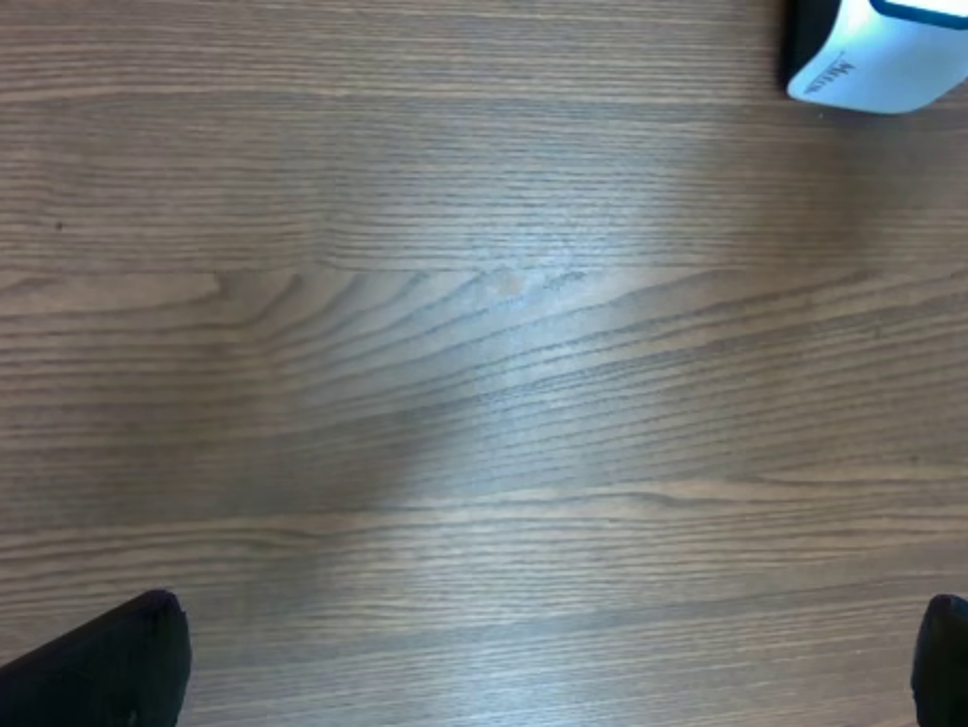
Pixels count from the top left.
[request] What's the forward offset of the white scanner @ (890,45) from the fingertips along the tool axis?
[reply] 314 mm
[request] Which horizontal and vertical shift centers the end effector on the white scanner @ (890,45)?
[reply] Right 173 mm, up 74 mm
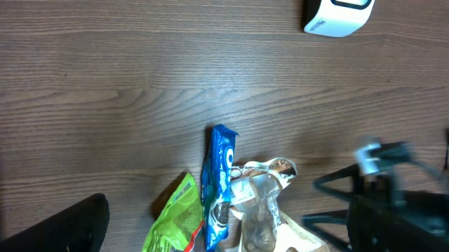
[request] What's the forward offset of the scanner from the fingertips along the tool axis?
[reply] 318 mm
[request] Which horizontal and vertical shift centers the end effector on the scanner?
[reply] Right 173 mm, up 74 mm
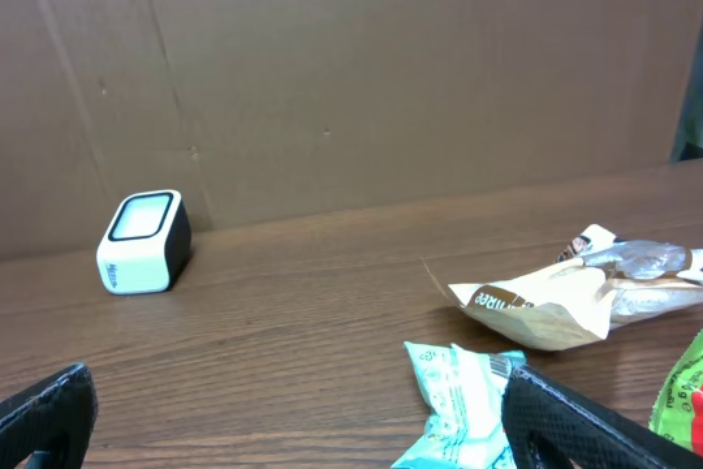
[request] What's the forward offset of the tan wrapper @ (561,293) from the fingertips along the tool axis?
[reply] 167 mm
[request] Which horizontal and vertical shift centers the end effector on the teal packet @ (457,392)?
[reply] Right 100 mm, down 131 mm
